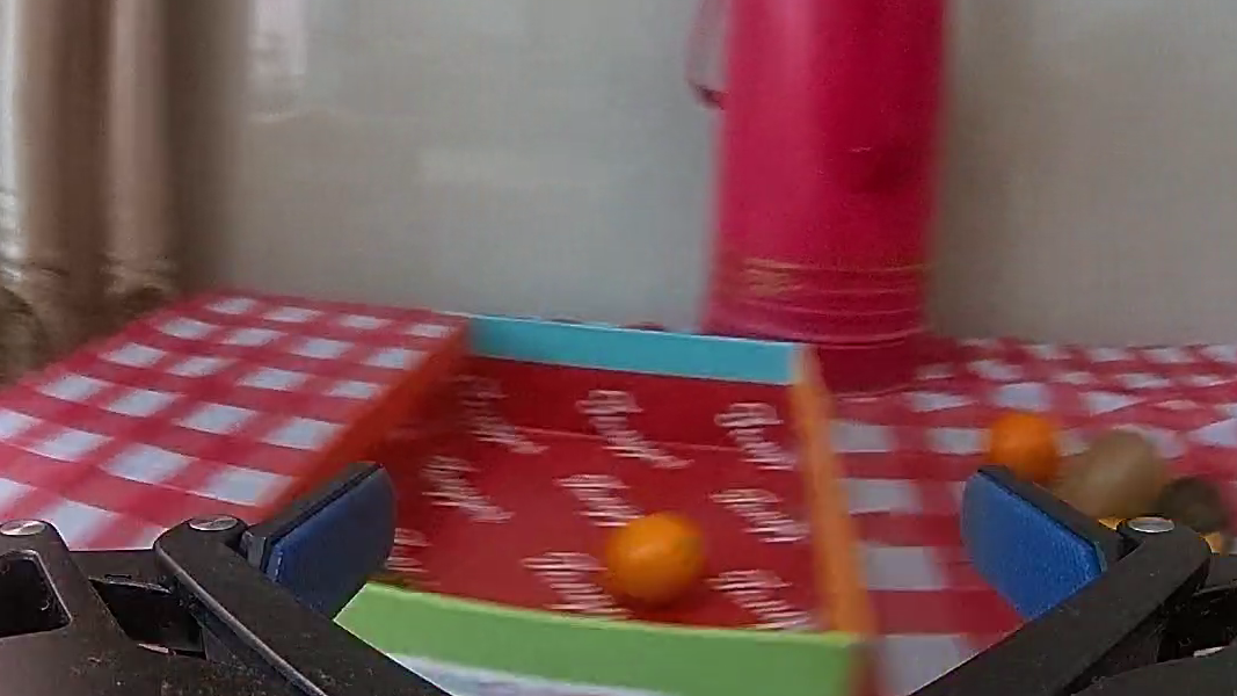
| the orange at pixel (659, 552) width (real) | 34 mm |
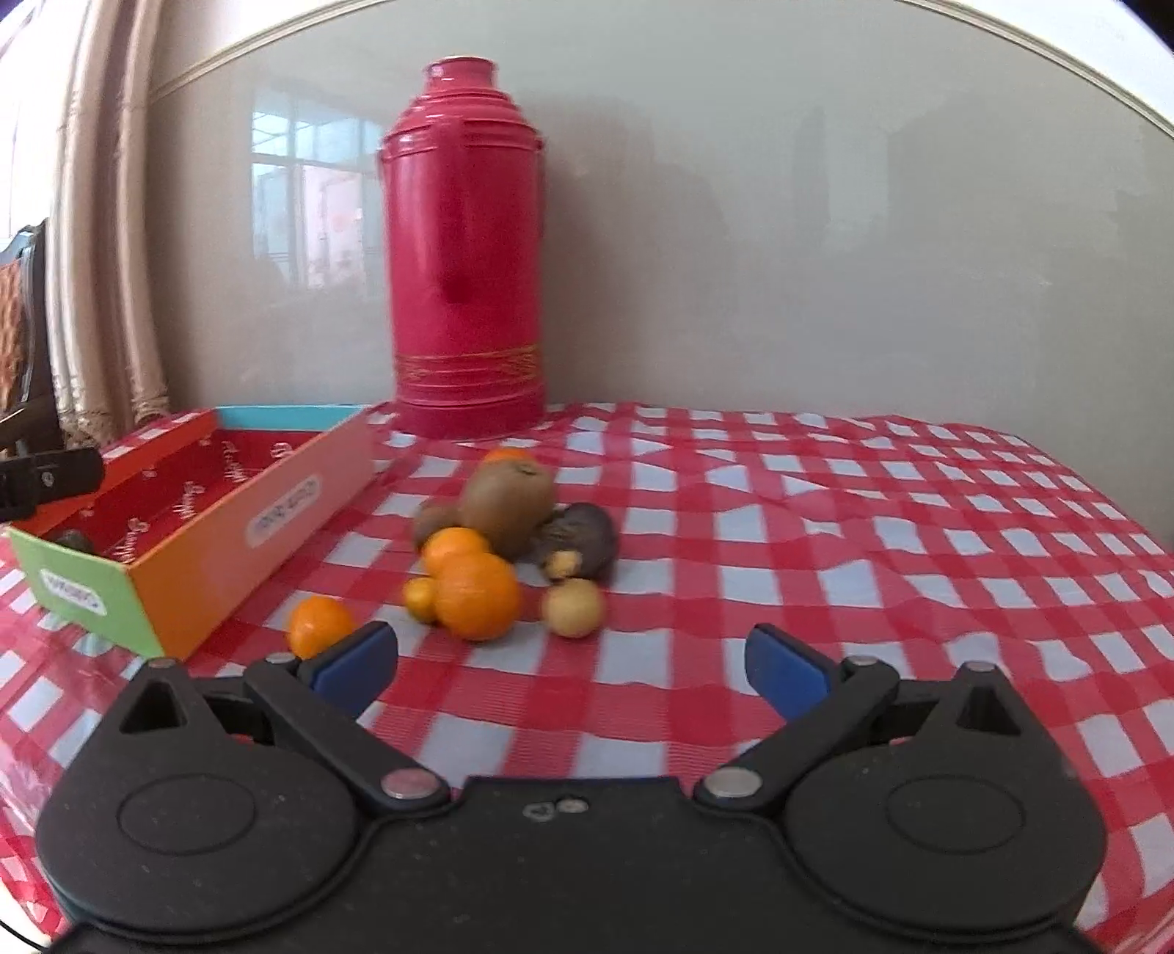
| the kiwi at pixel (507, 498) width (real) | 43 mm |
